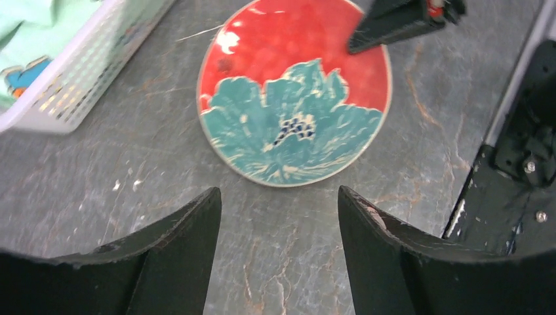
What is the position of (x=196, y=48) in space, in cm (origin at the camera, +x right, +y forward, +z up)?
(-11.8, 38.6, 15.1)

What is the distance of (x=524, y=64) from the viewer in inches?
14.30

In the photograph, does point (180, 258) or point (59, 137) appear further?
point (59, 137)

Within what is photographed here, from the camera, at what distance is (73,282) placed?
46 millimetres

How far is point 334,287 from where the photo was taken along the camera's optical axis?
296 mm

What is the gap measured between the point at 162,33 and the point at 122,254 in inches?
15.98

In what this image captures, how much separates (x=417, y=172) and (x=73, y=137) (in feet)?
1.39

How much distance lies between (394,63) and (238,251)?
1.000 ft

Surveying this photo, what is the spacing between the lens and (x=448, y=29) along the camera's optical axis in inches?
15.07

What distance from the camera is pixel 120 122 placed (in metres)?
0.36

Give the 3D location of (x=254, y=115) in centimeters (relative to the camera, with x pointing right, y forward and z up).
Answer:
(-3.3, 33.2, 5.1)

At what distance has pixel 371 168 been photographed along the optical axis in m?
0.33

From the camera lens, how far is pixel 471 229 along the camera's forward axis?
0.31 metres

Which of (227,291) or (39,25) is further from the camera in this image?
(39,25)

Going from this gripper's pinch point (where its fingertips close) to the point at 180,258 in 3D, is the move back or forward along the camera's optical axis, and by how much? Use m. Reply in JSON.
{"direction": "back", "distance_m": 0.061}

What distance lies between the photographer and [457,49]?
0.37 metres

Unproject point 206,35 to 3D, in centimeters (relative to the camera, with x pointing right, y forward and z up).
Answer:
(-10.5, 39.2, 17.1)

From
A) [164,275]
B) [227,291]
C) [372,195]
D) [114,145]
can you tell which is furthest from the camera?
[114,145]

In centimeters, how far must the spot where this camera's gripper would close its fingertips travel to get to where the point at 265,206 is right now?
17.7

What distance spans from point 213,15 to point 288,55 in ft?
0.52

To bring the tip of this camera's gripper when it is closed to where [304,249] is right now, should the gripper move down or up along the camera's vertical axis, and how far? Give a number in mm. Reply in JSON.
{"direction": "down", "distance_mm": 80}

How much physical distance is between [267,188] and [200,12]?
274 mm

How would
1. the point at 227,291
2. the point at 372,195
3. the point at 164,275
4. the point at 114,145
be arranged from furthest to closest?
the point at 114,145 > the point at 372,195 > the point at 227,291 > the point at 164,275

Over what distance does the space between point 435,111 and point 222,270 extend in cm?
31.4

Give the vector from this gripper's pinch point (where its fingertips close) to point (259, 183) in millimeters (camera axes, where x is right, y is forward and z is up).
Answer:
(-23, 160, -9)

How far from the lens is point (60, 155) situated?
347 mm

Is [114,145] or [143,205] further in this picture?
[114,145]
